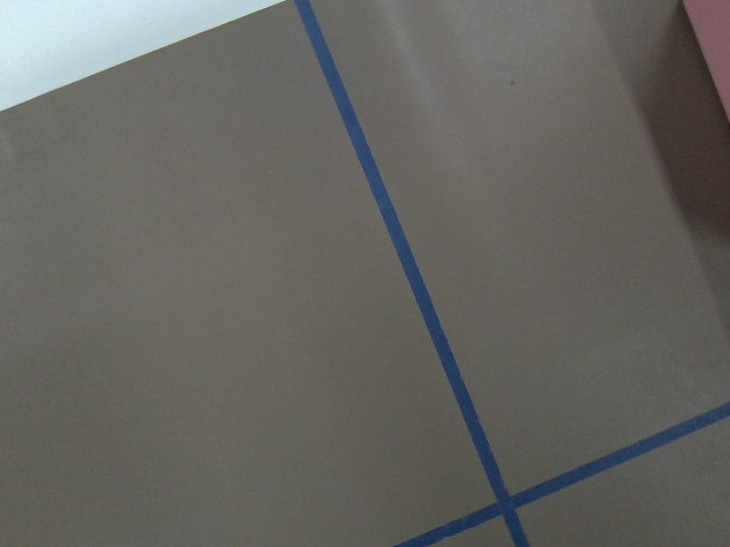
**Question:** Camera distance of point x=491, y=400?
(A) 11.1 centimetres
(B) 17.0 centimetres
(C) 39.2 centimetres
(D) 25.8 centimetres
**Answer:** C

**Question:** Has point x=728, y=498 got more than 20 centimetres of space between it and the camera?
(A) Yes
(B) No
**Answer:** A

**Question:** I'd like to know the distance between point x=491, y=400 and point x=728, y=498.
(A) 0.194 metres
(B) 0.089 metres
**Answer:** A

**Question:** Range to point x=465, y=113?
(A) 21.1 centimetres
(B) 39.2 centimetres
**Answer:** B

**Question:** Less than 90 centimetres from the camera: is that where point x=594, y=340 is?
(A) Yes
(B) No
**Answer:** A

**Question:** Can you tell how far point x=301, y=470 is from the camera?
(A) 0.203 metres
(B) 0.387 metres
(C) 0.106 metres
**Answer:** B

